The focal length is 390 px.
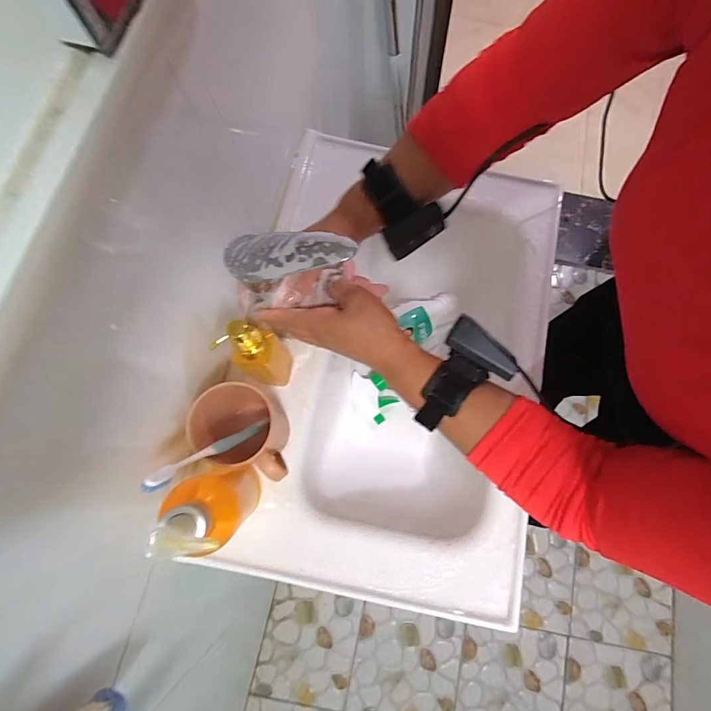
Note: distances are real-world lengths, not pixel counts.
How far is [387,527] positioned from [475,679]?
3.305ft

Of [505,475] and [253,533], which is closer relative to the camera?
[505,475]

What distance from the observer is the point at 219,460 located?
0.393 m

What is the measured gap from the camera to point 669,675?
3.354 feet

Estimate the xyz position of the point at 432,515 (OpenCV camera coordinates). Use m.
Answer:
(0.105, 0.211, 0.510)

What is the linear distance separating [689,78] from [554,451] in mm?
255

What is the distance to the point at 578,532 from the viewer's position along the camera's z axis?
0.297 m

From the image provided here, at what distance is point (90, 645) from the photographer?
1.205 feet

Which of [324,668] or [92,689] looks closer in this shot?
[92,689]

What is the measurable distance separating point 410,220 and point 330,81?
56.4 cm

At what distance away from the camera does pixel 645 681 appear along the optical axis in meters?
1.034

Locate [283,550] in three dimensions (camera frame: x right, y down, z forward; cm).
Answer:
(-8.2, 23.1, 47.3)

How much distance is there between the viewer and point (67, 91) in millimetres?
121

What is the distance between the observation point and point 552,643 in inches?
43.26

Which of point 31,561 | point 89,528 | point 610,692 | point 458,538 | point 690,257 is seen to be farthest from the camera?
point 610,692

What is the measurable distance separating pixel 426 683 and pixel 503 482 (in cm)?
115.6

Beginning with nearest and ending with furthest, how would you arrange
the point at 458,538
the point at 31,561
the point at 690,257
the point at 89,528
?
the point at 690,257, the point at 31,561, the point at 89,528, the point at 458,538

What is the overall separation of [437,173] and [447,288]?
28.3cm

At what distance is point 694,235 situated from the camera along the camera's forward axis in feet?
0.677

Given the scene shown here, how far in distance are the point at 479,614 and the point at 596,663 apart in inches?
40.44

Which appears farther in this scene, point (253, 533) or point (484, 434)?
point (253, 533)

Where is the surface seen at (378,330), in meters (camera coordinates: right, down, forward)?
(0.023, -0.023, 0.358)

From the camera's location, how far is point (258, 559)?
467mm
